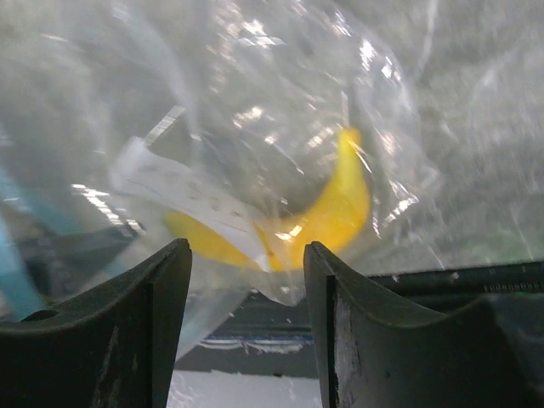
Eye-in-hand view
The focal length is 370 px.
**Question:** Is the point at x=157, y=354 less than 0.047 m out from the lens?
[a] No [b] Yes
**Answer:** [a] No

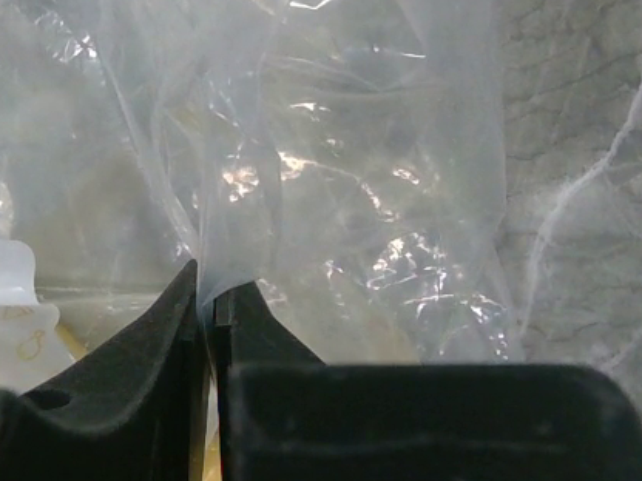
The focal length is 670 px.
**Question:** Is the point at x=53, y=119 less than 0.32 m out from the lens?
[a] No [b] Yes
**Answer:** [b] Yes

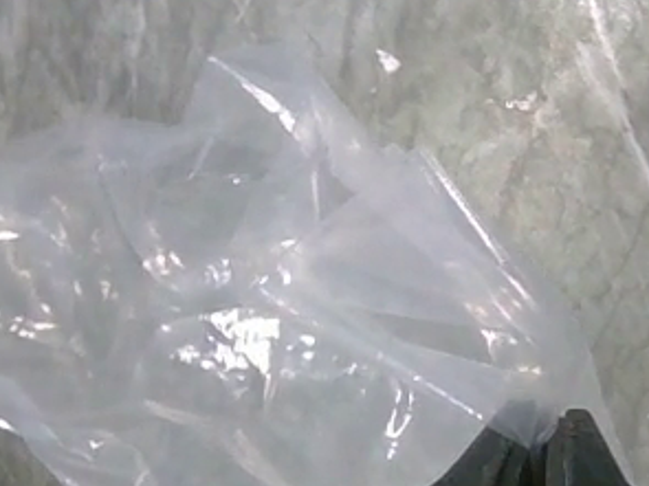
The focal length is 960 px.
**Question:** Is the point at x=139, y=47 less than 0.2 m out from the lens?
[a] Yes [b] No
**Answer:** [b] No

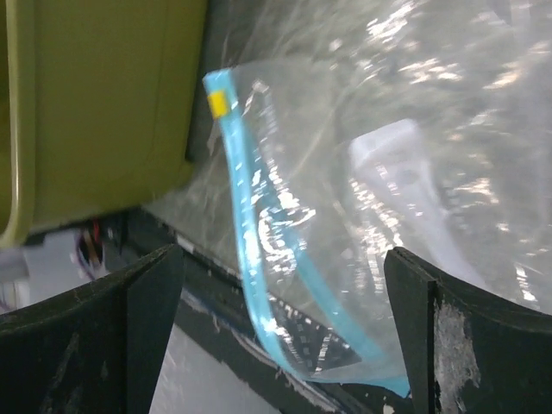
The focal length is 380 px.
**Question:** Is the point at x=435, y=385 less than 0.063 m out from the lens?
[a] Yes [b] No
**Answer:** [b] No

